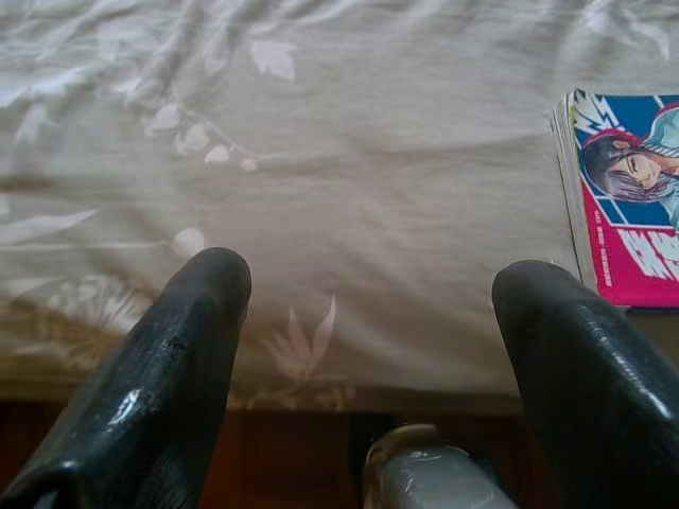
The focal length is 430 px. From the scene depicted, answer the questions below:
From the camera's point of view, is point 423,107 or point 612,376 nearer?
point 612,376

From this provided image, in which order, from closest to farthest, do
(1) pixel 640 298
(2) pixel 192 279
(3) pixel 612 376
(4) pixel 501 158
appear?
(3) pixel 612 376, (2) pixel 192 279, (1) pixel 640 298, (4) pixel 501 158

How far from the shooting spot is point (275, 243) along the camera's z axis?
26.2 cm

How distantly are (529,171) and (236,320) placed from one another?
0.796 ft

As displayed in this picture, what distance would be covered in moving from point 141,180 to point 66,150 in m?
0.06

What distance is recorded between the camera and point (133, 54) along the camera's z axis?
0.30 metres

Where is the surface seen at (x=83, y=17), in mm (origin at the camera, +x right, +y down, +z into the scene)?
(-189, -173, 313)

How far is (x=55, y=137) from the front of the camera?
28.1 cm

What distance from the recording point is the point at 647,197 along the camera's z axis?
0.863ft

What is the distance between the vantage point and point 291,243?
262mm

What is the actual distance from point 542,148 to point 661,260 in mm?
97

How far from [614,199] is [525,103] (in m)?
0.09

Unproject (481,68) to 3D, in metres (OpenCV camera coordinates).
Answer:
(0.098, -0.129, 0.298)

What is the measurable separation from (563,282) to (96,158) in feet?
0.95

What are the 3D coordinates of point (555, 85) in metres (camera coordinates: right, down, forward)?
(0.149, -0.116, 0.295)

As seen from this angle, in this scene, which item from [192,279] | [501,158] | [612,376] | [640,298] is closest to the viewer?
[612,376]

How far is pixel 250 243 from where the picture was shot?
26.2cm

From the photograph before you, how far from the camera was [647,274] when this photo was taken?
0.806ft

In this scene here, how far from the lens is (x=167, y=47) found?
30.5 cm

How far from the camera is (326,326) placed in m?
0.26

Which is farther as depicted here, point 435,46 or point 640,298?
point 435,46
